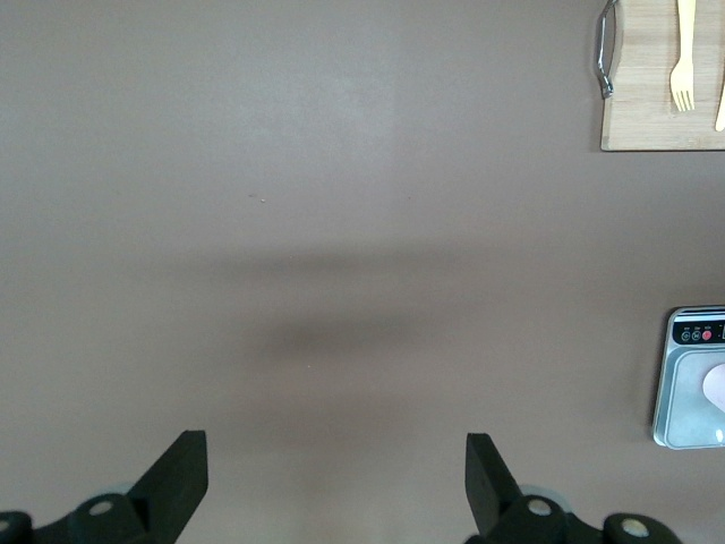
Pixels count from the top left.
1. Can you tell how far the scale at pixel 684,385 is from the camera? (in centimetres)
57.5 centimetres
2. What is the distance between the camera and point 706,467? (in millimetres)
647 millimetres
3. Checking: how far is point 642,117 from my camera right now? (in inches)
20.4 inches
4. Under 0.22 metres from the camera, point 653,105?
no
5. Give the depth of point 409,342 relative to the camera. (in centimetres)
56.9 centimetres
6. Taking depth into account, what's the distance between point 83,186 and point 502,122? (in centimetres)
49.0 centimetres
